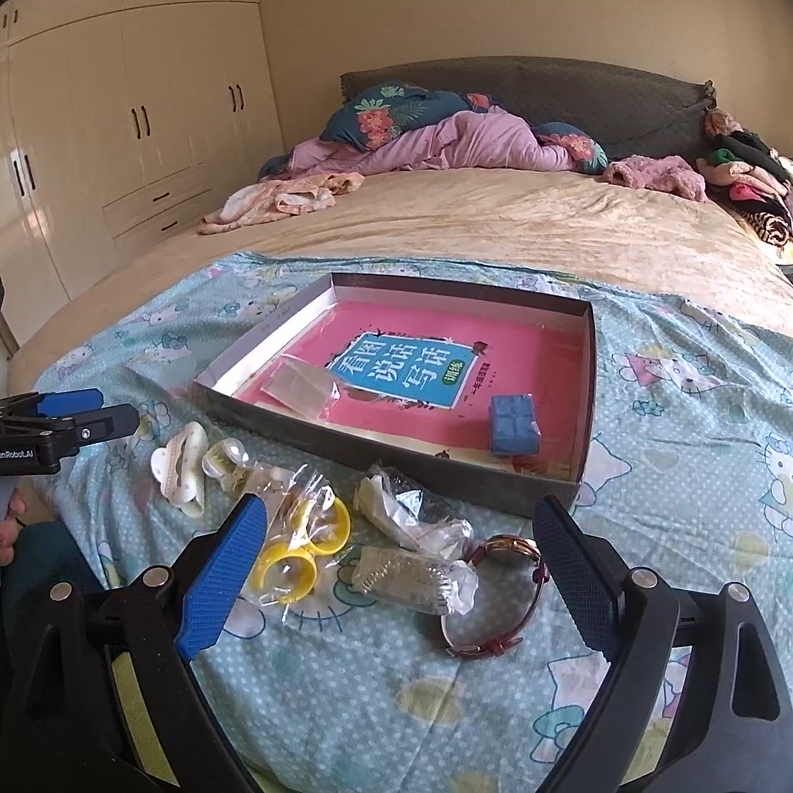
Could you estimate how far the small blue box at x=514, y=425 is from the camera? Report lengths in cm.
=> Around 23.0 centimetres
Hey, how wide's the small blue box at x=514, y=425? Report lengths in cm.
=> Around 3.0 centimetres
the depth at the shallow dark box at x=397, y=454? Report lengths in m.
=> Around 0.216 metres
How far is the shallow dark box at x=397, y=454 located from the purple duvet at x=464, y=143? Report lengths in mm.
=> Around 1451 millimetres
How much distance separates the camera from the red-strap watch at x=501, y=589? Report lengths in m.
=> Around 0.186 metres
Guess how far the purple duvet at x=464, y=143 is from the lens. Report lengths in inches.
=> Around 47.3 inches
